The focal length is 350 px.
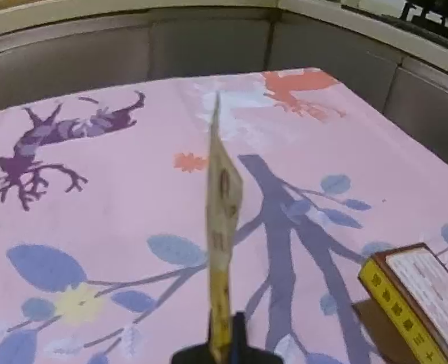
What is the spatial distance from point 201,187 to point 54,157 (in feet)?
0.505

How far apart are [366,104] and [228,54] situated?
0.475 metres

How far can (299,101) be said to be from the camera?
19.43 inches

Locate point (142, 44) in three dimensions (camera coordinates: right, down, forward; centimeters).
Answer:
(-17.3, -30.2, 71.3)

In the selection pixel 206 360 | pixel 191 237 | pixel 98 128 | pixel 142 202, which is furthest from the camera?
pixel 98 128

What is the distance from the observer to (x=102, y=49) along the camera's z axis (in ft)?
2.157

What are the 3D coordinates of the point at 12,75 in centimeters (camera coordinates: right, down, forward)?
(-38.5, -21.3, 55.2)

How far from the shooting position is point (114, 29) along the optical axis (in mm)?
651

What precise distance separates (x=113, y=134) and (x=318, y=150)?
0.736 feet

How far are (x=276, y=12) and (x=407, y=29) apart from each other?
0.354m

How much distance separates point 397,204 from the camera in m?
0.323

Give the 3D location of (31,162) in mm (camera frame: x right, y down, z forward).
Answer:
(-191, -26, 318)

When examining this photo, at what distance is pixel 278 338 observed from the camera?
7.90 inches

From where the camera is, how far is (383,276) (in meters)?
0.190

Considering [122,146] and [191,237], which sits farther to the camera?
[122,146]

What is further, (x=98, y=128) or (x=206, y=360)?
(x=98, y=128)

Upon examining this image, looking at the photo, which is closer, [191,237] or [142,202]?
[191,237]

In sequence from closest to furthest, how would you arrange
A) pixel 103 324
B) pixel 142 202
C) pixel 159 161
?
pixel 103 324
pixel 142 202
pixel 159 161

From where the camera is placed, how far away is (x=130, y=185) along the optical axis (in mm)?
299

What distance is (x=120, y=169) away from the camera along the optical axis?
31.8 centimetres

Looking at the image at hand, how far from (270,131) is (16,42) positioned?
1.594 ft

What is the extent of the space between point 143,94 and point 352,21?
1.787 feet

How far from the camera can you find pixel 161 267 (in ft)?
0.766
